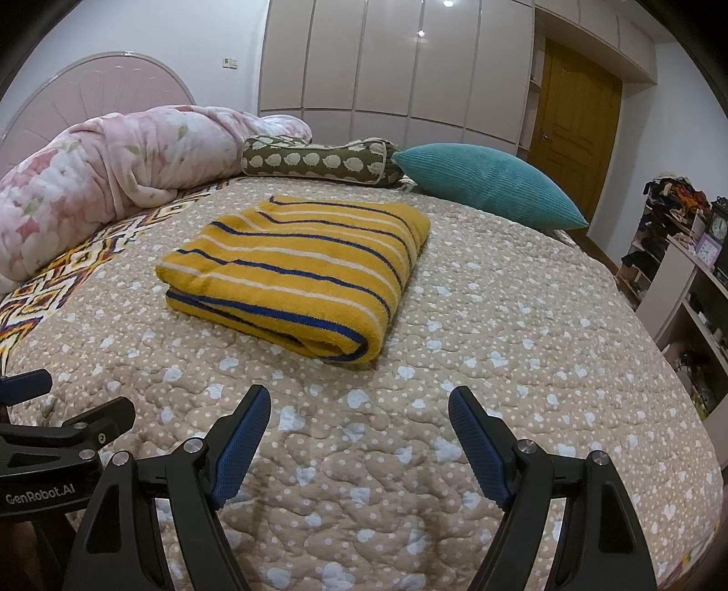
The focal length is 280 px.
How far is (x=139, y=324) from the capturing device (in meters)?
0.20

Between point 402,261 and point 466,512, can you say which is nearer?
point 466,512

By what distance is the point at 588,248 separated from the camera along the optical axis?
7.003ft

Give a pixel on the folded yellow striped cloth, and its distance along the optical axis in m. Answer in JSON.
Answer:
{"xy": [300, 268], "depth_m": 0.195}

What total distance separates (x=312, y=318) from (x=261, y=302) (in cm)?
4.0

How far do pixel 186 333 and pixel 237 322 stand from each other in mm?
51

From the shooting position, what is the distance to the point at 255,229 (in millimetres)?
247

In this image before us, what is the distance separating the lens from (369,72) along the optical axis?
1478 millimetres

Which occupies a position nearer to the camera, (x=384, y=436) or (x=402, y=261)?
(x=384, y=436)

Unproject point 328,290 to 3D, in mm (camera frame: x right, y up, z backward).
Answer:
(-19, 15, -177)

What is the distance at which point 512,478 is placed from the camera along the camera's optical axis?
0.06m

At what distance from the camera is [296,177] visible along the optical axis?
0.62 m

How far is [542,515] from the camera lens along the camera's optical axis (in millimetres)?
42

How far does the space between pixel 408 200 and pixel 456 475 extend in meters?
0.48

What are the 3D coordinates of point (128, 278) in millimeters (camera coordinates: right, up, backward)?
(-277, 41, -250)

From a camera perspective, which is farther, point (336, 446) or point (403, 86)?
point (403, 86)

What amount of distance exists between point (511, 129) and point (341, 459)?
2.27m

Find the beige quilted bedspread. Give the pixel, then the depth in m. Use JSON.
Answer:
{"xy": [523, 346], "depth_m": 0.222}

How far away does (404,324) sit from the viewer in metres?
0.23
